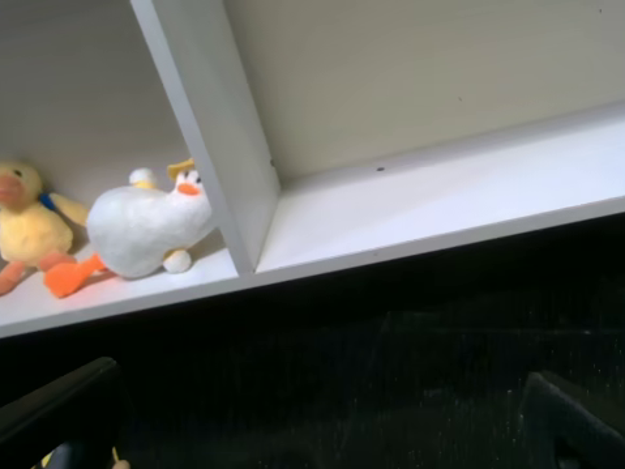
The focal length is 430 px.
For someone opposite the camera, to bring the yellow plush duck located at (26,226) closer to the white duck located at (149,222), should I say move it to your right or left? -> left
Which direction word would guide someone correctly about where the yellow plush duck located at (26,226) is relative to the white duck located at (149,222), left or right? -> left
